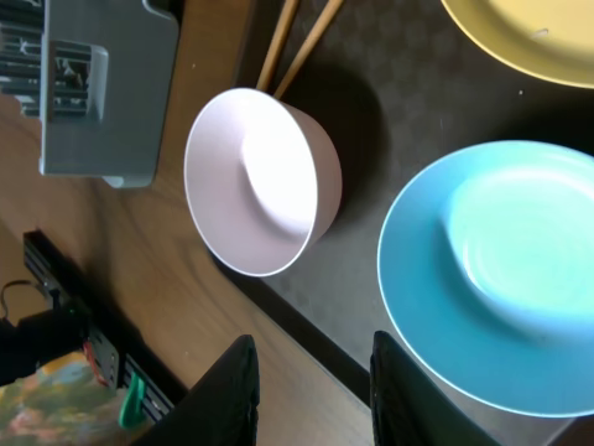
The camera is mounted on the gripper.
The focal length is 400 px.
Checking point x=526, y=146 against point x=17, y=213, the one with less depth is point x=526, y=146.
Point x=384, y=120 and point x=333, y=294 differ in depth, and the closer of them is point x=384, y=120.
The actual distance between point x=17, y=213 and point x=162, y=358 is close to 42.1 cm.
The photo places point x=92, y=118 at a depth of 33.3 cm.
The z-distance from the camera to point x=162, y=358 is 46.7 cm.
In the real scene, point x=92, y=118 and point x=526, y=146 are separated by 31.9 cm, point to point.
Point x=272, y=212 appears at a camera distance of 30.8 cm.
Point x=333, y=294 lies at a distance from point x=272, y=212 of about 7.7 cm.
